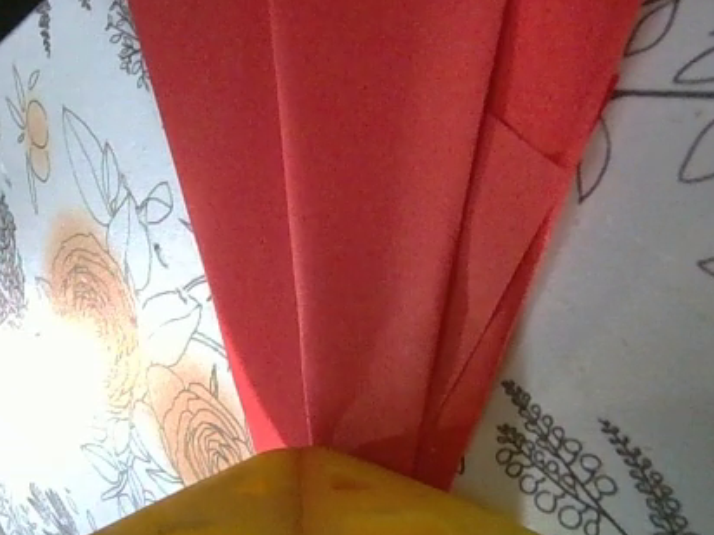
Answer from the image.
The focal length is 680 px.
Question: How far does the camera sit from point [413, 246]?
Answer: Approximately 7.1 cm

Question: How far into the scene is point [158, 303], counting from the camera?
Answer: Approximately 11.8 cm

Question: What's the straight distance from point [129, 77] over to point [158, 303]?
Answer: Approximately 4.0 cm

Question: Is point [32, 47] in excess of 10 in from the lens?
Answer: No

